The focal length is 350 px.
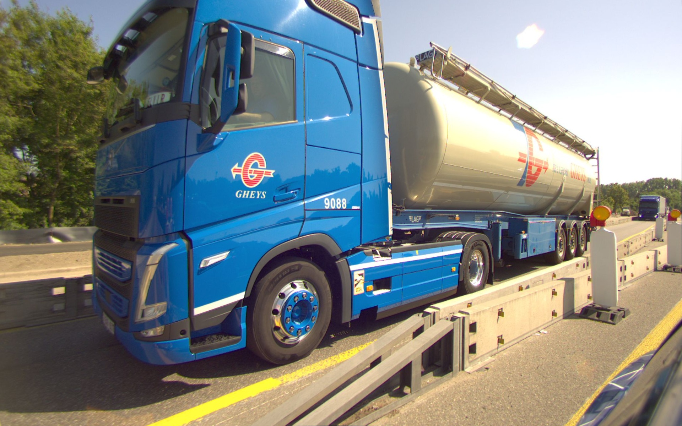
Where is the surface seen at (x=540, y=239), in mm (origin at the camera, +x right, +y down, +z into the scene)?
(4740, 682, 8190)

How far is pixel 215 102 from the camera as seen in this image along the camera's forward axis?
9.51 feet

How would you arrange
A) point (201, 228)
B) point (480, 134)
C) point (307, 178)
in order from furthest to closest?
point (480, 134), point (307, 178), point (201, 228)

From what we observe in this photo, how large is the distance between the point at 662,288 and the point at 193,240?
28.1 ft

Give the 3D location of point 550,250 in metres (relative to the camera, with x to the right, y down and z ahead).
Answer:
(5.19, 0.97, 8.58)

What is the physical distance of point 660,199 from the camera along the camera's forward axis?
182ft

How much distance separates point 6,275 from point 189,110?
7061 millimetres

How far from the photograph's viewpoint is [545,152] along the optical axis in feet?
27.5

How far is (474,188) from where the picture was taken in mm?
6356

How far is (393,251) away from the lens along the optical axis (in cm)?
467

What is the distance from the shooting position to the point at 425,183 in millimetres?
5412

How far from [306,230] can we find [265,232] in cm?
45

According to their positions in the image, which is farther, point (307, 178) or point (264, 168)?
point (307, 178)

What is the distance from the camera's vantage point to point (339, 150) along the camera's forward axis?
368 centimetres

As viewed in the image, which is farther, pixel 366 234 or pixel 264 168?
pixel 366 234

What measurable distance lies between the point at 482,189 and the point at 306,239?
449 cm

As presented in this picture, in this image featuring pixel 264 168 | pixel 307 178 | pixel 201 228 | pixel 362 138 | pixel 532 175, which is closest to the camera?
pixel 201 228

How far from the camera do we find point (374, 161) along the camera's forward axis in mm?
4096

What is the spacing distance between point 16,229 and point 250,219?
14.0m

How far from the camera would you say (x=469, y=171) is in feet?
19.4

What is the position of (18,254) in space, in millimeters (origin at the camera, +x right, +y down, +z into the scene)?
(-7687, 1058, 8525)

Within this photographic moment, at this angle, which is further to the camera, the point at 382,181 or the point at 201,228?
the point at 382,181

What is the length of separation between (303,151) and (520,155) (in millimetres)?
5672
